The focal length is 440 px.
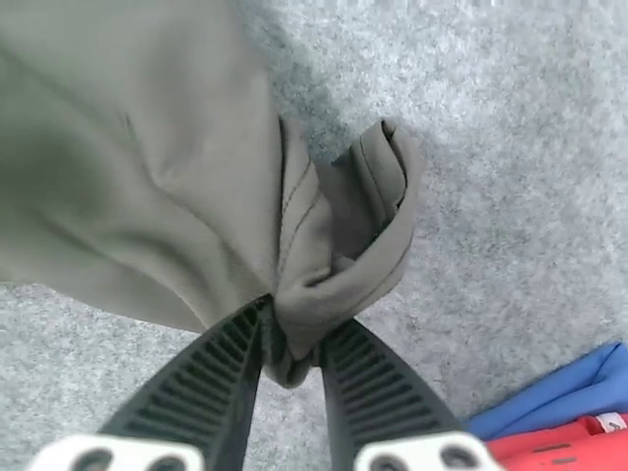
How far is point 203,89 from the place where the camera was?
0.512 ft

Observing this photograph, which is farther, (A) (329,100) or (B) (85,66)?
(A) (329,100)

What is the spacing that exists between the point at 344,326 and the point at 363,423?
37 millimetres

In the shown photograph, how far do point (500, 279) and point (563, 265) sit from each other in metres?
0.034

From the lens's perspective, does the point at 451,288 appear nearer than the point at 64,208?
No

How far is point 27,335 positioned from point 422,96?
21.3 cm

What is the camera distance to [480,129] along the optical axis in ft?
0.702

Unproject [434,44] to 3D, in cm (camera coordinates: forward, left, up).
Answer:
(20.5, -5.6, 8.6)

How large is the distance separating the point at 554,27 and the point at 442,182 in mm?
88

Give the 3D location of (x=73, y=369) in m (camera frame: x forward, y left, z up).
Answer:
(0.210, 0.112, -0.064)

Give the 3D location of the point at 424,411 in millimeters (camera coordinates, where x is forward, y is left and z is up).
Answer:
(86, -22, -35)

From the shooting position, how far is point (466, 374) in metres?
0.234

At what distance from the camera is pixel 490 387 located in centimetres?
23.7

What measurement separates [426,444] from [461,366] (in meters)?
0.174

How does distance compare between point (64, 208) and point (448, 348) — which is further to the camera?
point (448, 348)

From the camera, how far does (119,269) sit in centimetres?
18.2

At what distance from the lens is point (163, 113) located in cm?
15.7

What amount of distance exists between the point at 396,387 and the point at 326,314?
30 mm

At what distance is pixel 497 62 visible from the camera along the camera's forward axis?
209 millimetres

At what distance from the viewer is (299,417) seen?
22.7 centimetres

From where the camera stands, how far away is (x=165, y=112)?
0.515ft
